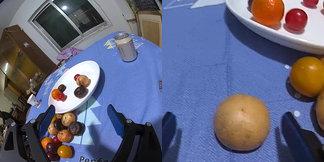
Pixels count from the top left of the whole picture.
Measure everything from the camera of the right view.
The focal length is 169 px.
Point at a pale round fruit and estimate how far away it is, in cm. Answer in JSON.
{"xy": [242, 121], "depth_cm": 10.7}
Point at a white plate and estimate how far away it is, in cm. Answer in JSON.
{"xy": [310, 43], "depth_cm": 14.9}
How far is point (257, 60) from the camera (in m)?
0.191
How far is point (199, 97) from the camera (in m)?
0.164
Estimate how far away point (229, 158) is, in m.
0.122
